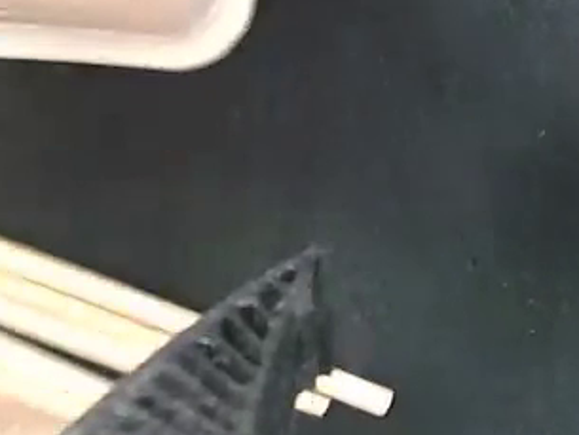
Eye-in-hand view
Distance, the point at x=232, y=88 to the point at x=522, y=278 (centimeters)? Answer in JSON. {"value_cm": 7.7}
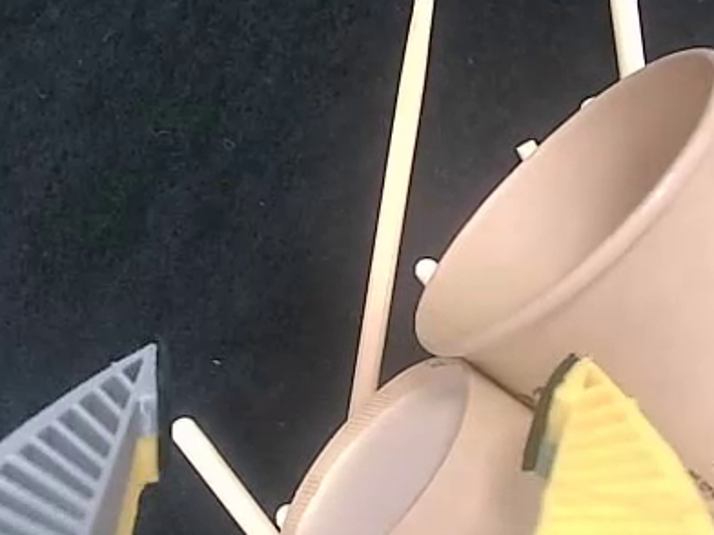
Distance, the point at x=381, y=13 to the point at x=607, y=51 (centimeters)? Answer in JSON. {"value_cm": 5.7}
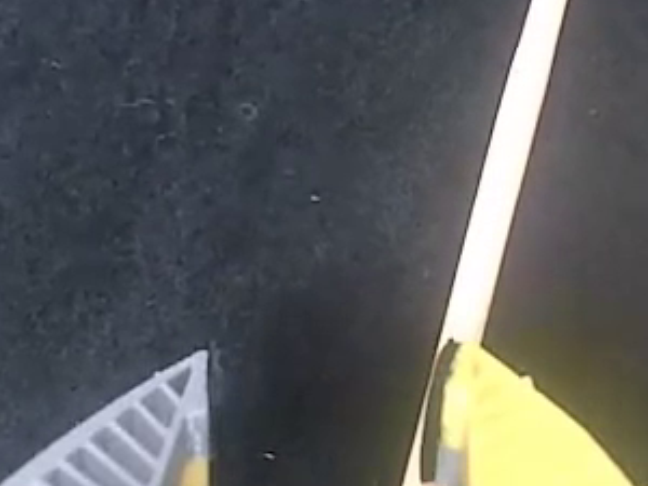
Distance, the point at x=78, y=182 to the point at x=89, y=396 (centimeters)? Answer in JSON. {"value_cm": 3.0}
